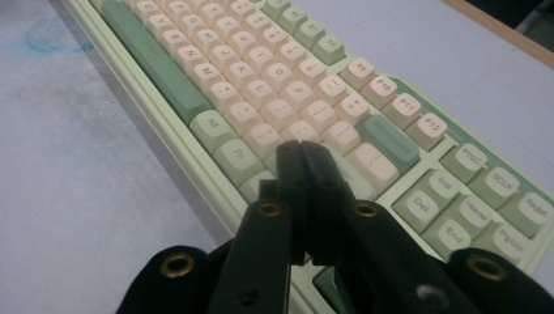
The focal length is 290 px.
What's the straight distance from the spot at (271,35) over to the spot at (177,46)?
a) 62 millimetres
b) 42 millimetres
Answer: a) 62 millimetres
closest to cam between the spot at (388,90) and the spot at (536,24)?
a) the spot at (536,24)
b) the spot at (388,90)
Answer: b) the spot at (388,90)
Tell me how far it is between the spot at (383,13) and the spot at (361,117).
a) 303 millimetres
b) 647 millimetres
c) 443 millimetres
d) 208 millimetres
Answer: d) 208 millimetres
